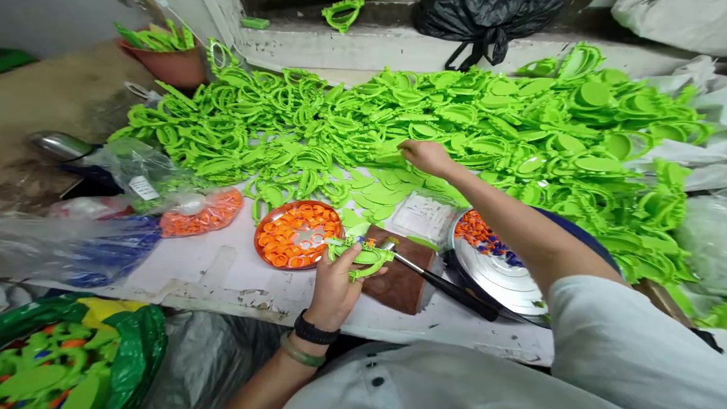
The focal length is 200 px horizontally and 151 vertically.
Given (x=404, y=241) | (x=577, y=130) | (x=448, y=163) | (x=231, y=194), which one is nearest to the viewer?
(x=448, y=163)

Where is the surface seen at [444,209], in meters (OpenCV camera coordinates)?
(0.182, 0.014, 0.463)

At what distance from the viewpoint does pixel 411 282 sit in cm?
35.9

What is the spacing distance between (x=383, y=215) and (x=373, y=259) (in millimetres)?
167

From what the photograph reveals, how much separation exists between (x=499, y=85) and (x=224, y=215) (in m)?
0.794

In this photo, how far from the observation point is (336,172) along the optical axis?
519 mm

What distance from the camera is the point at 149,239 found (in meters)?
0.399

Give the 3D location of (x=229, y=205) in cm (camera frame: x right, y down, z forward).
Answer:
(-29.9, 0.2, 43.3)

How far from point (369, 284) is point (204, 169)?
50.6 centimetres

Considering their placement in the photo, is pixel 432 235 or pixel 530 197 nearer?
pixel 432 235

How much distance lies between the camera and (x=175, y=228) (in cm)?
38.2

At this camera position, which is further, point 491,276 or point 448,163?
point 491,276

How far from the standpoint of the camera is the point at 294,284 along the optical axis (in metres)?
0.379

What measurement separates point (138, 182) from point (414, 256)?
57.3cm

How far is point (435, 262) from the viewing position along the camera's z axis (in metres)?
0.381

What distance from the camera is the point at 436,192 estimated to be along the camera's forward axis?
476mm

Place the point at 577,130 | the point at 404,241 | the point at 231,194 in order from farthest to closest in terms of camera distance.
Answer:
the point at 577,130 → the point at 231,194 → the point at 404,241

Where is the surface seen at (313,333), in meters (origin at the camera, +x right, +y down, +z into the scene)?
(-0.060, 0.202, 0.249)

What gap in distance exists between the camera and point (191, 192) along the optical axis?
0.402 metres

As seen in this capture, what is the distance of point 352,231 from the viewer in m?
0.431

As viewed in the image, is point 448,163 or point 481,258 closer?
point 448,163

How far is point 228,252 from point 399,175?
0.453 metres

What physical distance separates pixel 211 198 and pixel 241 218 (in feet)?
0.275
